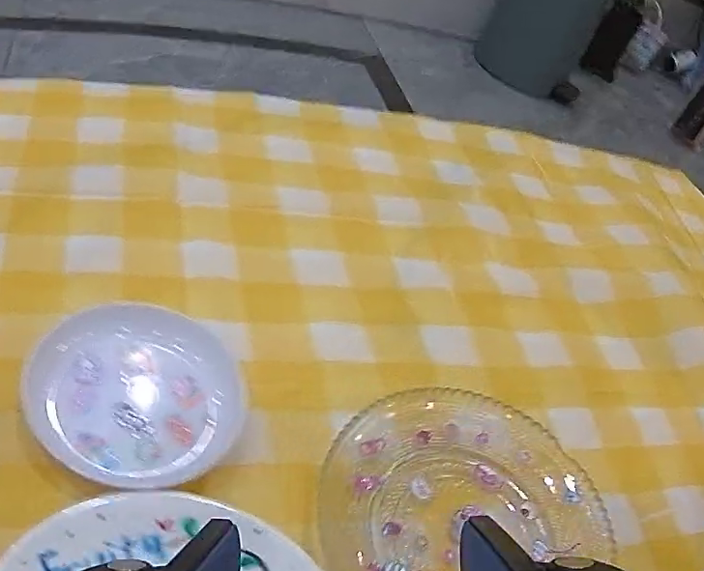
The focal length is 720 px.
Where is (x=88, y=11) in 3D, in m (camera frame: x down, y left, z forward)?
(-0.605, 0.562, 1.414)

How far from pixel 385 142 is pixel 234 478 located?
31.4 centimetres

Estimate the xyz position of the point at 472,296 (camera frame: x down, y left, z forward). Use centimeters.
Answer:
(0.6, -7.5, 44.8)

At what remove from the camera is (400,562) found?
0.304 metres

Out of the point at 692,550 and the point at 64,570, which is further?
the point at 692,550

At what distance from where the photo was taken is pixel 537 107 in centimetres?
173.2

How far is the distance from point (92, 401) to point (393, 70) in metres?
1.425

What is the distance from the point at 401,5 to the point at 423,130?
4.336ft

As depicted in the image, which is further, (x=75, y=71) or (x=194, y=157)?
(x=75, y=71)

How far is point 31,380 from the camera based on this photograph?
0.294 m

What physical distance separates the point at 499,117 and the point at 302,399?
1387mm

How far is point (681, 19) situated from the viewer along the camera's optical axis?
7.390 feet

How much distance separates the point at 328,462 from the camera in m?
0.329

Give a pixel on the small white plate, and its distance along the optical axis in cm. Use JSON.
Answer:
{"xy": [133, 398], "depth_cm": 31.5}

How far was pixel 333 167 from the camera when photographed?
0.498 m

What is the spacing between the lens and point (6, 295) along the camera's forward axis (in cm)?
33.6

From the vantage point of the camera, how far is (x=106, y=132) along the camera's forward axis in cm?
45.0

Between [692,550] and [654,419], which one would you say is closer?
[692,550]
